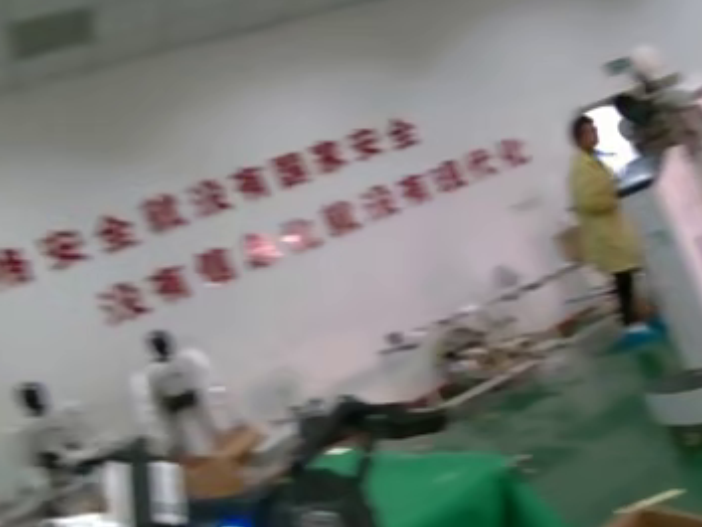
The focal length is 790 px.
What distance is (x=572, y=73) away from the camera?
6.877 m

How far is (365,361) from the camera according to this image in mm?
6062

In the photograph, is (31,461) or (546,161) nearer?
(31,461)

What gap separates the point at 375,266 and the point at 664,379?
3.235 m

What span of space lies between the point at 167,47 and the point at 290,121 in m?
1.045

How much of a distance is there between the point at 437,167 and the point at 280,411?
91.67 inches

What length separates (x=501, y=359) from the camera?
606.4 cm

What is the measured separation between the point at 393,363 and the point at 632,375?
2.014m

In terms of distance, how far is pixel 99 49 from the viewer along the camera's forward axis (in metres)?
5.959

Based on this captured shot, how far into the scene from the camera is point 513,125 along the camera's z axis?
6696 millimetres

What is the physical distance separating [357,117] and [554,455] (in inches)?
139.27

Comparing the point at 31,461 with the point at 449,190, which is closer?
the point at 31,461

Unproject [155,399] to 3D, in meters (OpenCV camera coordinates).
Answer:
(-1.265, 0.898, 5.341)

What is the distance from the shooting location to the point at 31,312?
5.680 meters

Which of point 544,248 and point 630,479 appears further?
point 544,248

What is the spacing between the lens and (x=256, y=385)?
5.866 metres

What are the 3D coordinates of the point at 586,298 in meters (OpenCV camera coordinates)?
(1.887, 0.281, 6.153)

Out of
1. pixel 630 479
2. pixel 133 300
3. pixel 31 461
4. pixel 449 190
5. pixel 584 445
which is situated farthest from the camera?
pixel 449 190

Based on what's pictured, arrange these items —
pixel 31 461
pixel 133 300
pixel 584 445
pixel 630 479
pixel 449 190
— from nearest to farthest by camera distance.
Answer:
1. pixel 630 479
2. pixel 584 445
3. pixel 31 461
4. pixel 133 300
5. pixel 449 190

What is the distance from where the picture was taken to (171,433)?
17.429ft

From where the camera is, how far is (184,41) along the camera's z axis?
628.9 centimetres

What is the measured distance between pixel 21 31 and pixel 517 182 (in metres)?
3.758

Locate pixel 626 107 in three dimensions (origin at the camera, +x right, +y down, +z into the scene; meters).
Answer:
(1.205, -0.684, 3.369)
